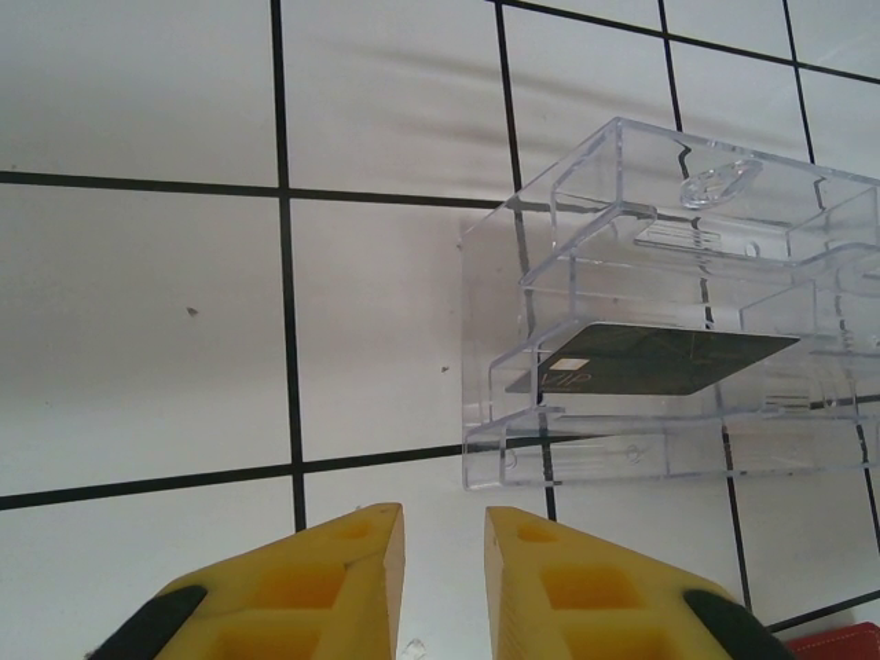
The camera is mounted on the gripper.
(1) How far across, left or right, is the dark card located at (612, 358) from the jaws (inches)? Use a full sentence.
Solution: I need to move sideways to line up with the dark card located at (612, 358), and the move is 2.1in right.
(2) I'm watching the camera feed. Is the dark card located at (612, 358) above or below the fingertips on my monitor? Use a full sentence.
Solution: In the shot, the dark card located at (612, 358) is above the fingertips.
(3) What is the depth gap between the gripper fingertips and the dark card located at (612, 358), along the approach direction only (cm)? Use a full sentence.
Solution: Moving straight along its axis, the tool tip reaches the level of the dark card located at (612, 358) after 8.4cm.
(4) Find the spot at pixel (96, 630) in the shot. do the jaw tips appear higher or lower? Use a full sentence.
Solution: The jaw tips are higher in the shot.
